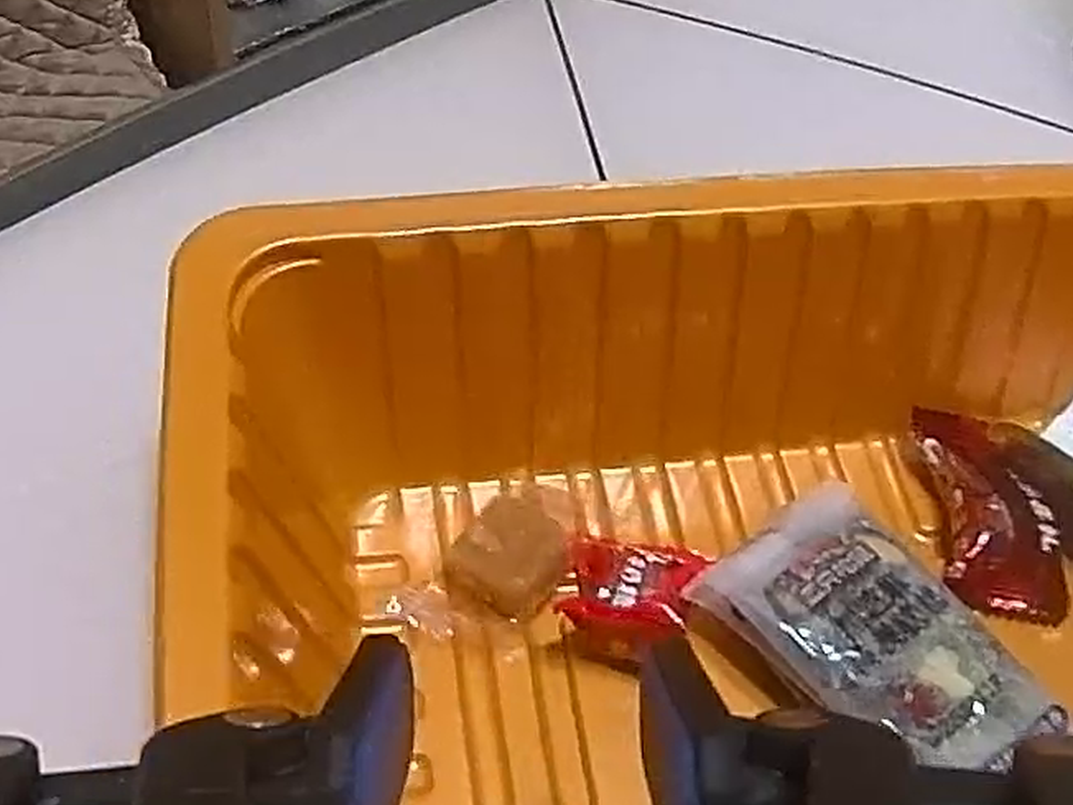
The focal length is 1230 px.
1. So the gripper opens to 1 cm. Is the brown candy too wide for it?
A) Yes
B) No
A)
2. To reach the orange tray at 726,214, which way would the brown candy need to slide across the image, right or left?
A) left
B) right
B)
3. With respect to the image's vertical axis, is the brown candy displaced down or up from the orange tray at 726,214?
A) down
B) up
A)
